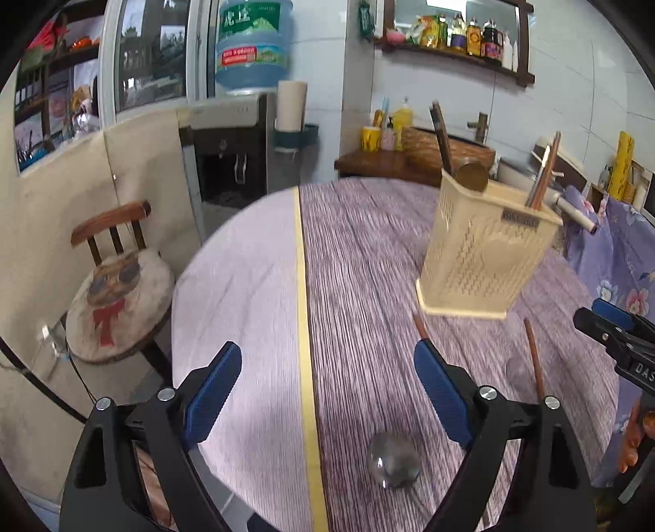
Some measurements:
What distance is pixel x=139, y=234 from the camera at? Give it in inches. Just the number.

20.9

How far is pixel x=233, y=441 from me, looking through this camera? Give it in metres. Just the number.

0.161

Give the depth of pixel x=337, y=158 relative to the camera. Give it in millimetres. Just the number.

880

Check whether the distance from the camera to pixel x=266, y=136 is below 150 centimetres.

yep

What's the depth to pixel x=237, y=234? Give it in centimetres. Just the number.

39.6

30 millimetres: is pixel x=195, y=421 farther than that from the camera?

yep

